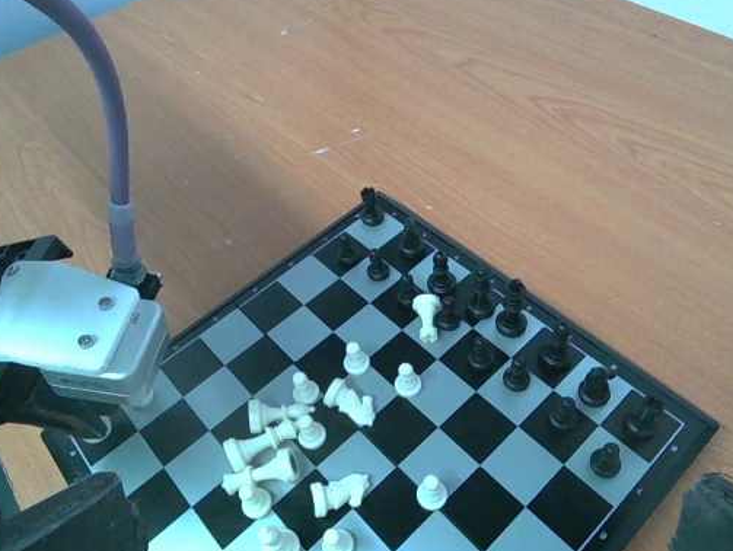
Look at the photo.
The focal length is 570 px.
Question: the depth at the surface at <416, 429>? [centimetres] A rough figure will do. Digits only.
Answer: 32

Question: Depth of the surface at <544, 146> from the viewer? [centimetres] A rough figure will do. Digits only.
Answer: 48

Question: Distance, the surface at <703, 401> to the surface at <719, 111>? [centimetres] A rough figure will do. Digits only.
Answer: 29

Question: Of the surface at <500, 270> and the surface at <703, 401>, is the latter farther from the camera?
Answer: No

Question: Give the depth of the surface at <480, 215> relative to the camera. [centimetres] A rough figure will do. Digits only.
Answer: 44

